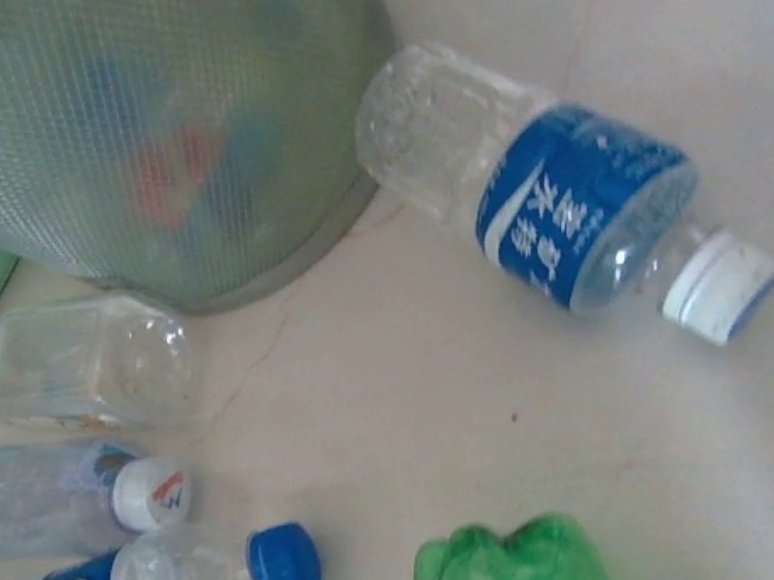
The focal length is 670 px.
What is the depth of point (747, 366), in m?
0.231
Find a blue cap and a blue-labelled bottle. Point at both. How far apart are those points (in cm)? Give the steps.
Blue cap: at (283, 557), depth ≈ 25.5 cm
Blue-labelled bottle: at (570, 196), depth ≈ 21.2 cm
Gap across the image ≈ 15.8 cm
Depth gap = 25.5 − 21.2 = 4.3 cm
Distance = √(gap across the image² + depth gap²) = √(15.8² + 4.3²) = 16.4 cm
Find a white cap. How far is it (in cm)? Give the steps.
Position in the image: (728, 278)
Edges: (692, 331), (750, 245)
Span in the image = √((750 − 692)² + (331 − 245)²) = 104 px
Physical span ≈ 3.0 cm
Depth = focal length × physical span ÷ span in the image = 670 × 3.0 ÷ 104 = 19.3 cm
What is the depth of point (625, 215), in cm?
20.5
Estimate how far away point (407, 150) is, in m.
0.259
